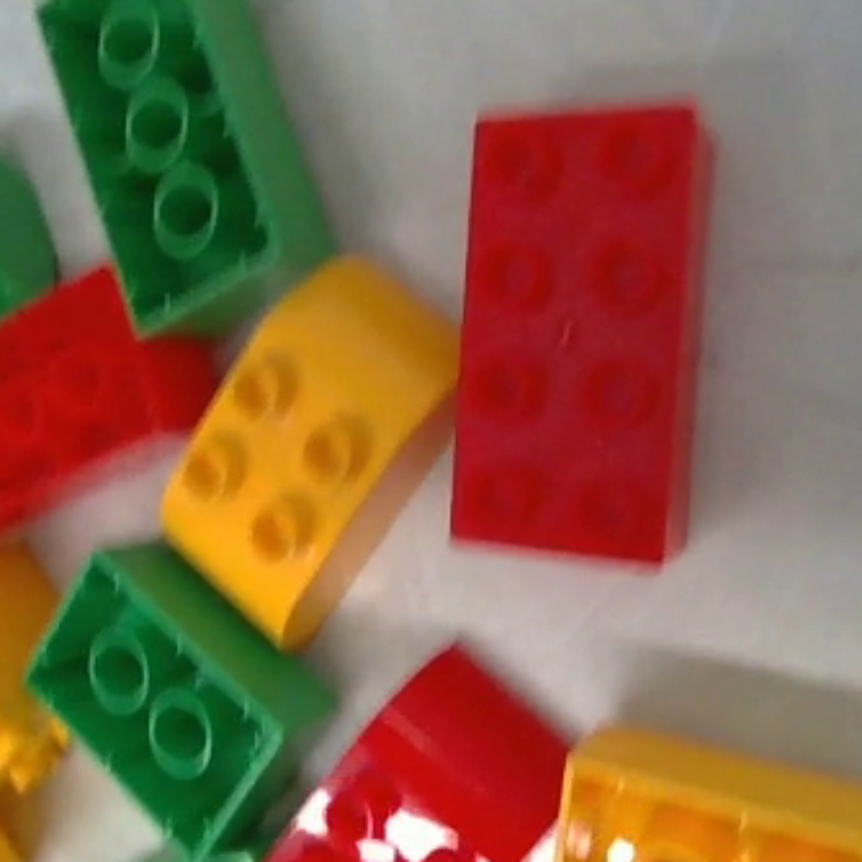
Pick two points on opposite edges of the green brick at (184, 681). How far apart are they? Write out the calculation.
Real span ≈ 3.6 cm
Edge pixels: (109, 771), (240, 615)
Span in the image = √((240 − 109)² + (771 − 615)²) = 204 px
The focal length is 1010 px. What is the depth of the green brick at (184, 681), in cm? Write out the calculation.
Depth = focal length × real span / span in the image = 1010 × 3.6 / 204 = 17.8 cm
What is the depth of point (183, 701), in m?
0.172
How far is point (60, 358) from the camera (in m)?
0.179
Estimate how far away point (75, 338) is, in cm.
17.7
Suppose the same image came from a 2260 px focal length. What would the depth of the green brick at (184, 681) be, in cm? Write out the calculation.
Depth = focal length × real span / span in the image = 2260 × 3.6 / 204 = 39.9 cm
